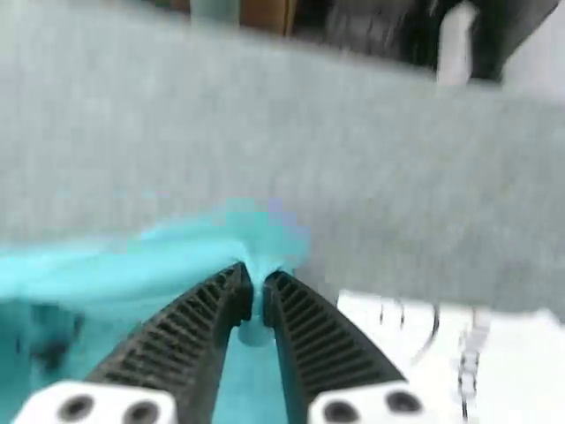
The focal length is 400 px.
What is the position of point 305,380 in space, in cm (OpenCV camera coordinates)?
(0.6, 3.6, 8.4)

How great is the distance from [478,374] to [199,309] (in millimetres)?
256

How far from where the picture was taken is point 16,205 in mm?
300

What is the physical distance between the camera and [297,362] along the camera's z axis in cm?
9.0

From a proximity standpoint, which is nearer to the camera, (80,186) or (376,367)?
(376,367)

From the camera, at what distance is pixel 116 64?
329 millimetres

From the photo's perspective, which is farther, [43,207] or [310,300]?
[43,207]

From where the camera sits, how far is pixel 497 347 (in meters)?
0.29

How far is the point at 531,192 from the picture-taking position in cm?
32.0

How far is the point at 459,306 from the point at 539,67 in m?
0.73

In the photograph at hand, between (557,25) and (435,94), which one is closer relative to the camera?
(435,94)

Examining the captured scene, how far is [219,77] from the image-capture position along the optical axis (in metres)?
0.33

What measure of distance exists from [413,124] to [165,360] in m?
0.29

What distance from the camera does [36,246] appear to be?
29.4 cm

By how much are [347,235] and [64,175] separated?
0.22 m

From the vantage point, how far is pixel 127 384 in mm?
80

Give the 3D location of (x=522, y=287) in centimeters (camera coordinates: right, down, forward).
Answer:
(18.5, 6.0, 30.4)

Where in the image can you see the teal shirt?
(141, 274)
